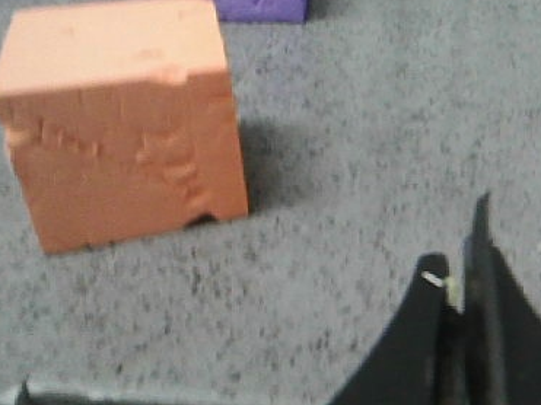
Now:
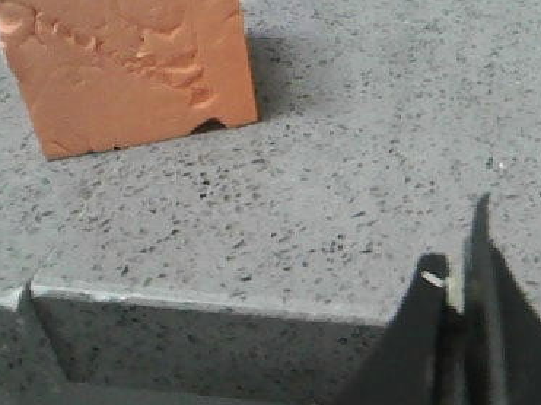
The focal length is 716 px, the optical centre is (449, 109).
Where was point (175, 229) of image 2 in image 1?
[167, 326]
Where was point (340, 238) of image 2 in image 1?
[326, 335]
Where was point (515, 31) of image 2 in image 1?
[497, 120]
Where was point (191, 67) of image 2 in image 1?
[187, 167]
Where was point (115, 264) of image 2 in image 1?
[110, 362]
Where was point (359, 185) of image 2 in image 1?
[345, 280]
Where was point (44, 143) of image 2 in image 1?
[43, 239]
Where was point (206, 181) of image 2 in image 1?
[198, 276]
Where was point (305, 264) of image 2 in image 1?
[292, 362]
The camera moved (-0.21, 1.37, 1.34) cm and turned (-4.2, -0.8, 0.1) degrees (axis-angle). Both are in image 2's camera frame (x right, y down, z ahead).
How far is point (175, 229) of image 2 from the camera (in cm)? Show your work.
In image 1: (167, 326)
Lens distortion: small
With the camera's turn undone = (167, 326) rotated by (4.2, 0.8, -0.1) degrees = (184, 269)
Disparity in y = 269 - 229 = 40 px
Pixels from centre = 269 - 109 = 160 px
Depth = (focal length · move down - pixels from centre · move ahead) / disparity = (716 · 1.37 - 160 · 1.34) / 40 = (980.92 - 214.4) / 40 = 766.52 / 40 = 19.2 cm
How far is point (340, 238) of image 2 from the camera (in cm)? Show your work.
In image 1: (326, 335)
Lens distortion: small
With the camera's turn undone = (326, 335) rotated by (4.2, 0.8, -0.1) degrees = (339, 278)
Disparity in y = 278 - 238 = 40 px
Pixels from centre = 278 - 109 = 169 px
Depth = (focal length · move down - pixels from centre · move ahead) / disparity = (716 · 1.37 - 169 · 1.34) / 40 = (980.92 - 226.46) / 40 = 754.46 / 40 = 18.9 cm
